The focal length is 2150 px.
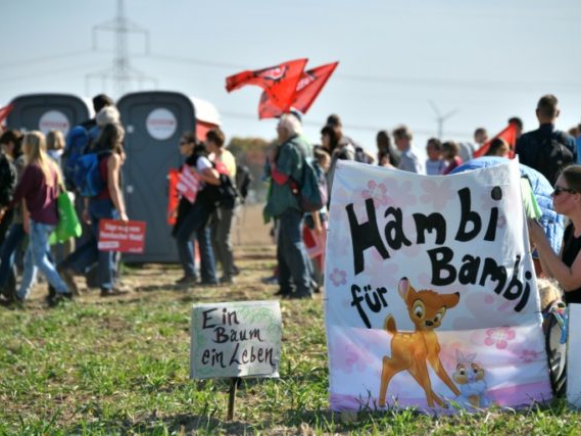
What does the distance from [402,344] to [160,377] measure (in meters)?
2.92

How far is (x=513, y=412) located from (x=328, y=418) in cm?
101

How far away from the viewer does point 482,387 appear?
1156 cm

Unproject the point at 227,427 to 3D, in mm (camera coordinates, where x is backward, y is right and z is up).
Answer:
(-11423, -337, -1114)

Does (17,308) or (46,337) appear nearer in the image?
(46,337)

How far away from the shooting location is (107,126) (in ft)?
76.5

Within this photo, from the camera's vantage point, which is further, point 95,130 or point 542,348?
point 95,130

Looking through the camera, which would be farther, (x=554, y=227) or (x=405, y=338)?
(x=554, y=227)

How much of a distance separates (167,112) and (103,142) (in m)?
11.0

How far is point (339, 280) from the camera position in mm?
11898

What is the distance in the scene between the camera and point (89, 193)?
921 inches

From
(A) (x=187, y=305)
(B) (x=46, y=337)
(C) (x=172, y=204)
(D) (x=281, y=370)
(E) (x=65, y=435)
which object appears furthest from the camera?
(C) (x=172, y=204)

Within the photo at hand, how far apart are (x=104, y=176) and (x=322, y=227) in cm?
287

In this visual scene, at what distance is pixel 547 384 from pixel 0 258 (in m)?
12.7

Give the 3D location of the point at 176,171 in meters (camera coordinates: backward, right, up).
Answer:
(-30.83, -1.64, 0.67)

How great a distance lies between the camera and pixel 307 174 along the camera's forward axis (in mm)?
22281

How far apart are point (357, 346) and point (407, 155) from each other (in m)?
13.7

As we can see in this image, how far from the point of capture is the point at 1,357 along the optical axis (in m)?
16.6

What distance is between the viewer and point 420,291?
11.7 meters

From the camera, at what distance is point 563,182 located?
12.5m

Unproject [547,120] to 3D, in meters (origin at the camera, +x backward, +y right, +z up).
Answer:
(-19.45, 2.33, 0.88)

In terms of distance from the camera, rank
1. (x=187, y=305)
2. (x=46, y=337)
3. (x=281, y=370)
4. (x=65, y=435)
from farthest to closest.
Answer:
(x=187, y=305), (x=46, y=337), (x=281, y=370), (x=65, y=435)

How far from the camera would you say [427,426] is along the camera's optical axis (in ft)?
35.9
